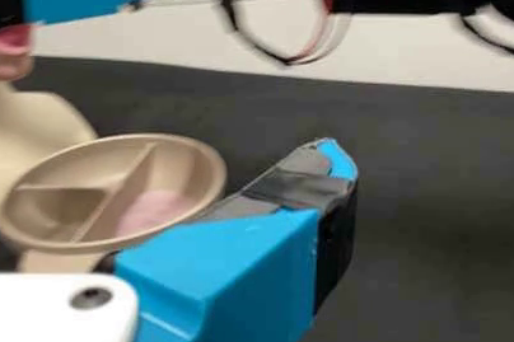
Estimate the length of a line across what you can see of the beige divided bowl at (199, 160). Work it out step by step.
Physical span: about 17.2 cm
Edge pixels: (9, 243), (207, 145)
Span in the image = sqrt((207 - 9)^2 + (243 - 145)^2) = 221 px
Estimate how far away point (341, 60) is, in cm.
72.5
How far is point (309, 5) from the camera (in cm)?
71.8
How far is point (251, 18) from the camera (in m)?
0.751
